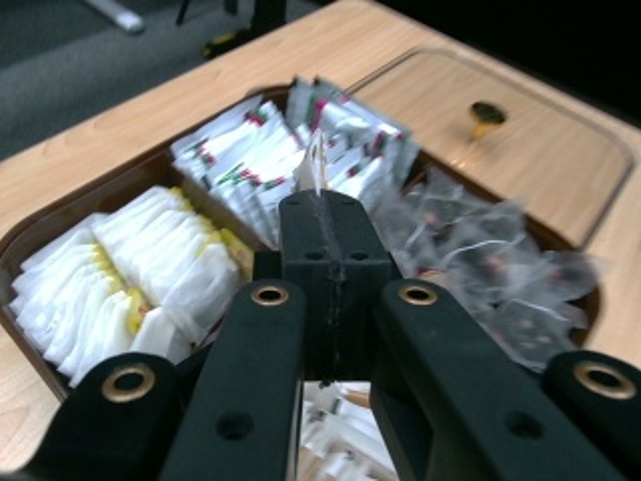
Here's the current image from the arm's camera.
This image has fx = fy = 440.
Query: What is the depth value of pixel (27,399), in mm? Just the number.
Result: 224
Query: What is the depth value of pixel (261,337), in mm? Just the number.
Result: 67
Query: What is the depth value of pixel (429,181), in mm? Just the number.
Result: 287
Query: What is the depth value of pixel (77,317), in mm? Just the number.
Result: 213
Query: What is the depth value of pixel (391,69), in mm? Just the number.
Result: 470
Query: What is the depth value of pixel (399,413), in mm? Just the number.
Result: 80
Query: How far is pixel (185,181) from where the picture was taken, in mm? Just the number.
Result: 275
